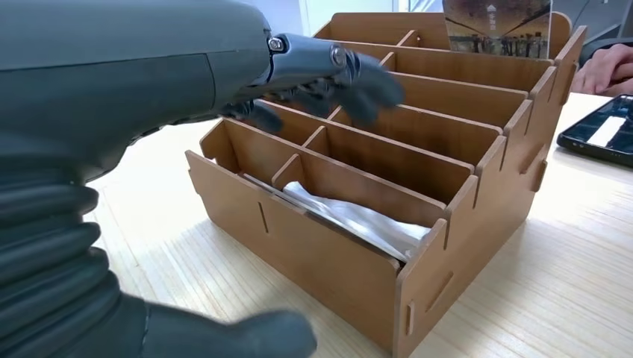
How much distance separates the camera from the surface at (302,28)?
The surface at (302,28) lies at roughly 0.467 m from the camera.
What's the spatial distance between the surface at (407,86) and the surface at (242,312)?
Going straight from the surface at (407,86) to the surface at (242,312) covers 0.173 m.
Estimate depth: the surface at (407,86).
The z-distance from the camera to the surface at (407,86) is 0.197 m.
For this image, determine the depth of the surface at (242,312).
The distance between the camera and the surface at (242,312) comes out to 0.199 m.
